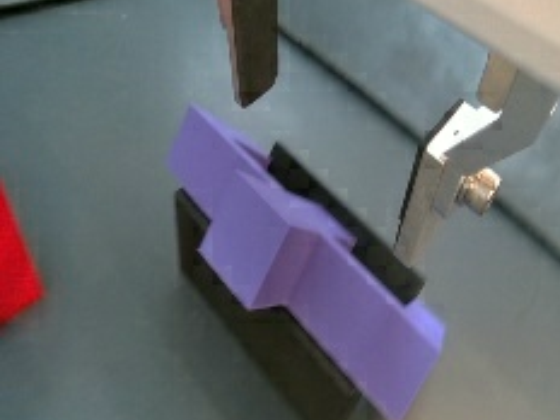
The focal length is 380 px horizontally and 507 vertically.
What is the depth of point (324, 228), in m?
0.19
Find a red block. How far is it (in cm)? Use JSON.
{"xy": [20, 283], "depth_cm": 19.5}
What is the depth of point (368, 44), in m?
0.38
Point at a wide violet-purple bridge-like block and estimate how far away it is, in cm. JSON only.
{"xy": [269, 245], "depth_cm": 14.5}
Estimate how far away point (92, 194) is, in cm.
25.5
